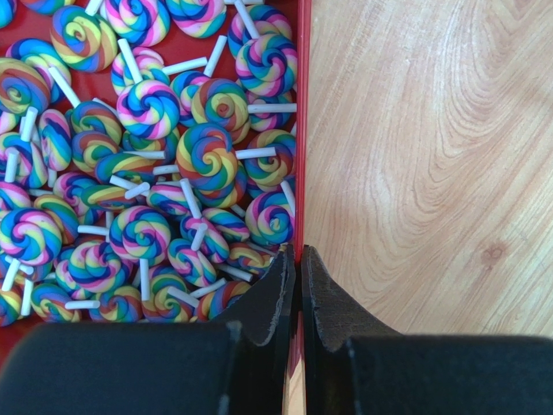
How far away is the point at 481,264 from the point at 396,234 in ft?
0.170

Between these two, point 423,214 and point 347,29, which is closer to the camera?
point 347,29

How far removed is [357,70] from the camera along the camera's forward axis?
0.571 ft

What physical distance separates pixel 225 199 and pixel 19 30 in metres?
0.118

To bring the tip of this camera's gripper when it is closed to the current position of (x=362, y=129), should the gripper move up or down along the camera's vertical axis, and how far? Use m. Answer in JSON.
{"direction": "up", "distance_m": 0.058}

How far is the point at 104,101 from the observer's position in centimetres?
17.8

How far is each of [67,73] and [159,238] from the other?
3.36 inches

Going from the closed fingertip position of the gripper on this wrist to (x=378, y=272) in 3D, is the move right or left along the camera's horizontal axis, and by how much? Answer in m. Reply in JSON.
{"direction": "right", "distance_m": 0.047}

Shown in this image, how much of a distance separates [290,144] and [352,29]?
0.060 m

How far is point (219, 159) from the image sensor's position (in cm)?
16.9

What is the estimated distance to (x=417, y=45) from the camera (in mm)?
170

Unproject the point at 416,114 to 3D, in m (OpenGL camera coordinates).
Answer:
(0.068, 0.045, -0.178)

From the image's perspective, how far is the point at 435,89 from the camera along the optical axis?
175mm

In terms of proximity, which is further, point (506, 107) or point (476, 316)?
point (476, 316)

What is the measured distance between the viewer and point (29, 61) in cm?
17.4

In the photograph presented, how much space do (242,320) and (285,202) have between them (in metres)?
0.099

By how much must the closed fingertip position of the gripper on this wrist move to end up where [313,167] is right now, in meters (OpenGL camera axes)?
(0.009, 0.040, -0.038)

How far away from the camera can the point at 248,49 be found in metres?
0.162

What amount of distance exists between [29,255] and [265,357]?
0.183 m

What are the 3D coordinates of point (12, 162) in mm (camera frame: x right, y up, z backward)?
(-121, 21, -179)

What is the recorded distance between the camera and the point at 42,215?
0.181 m

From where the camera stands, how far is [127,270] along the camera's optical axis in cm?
18.8

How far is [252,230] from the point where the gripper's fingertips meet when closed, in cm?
3.7

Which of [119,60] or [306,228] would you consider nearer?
[119,60]

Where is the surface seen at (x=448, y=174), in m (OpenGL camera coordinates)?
(0.088, 0.017, -0.185)
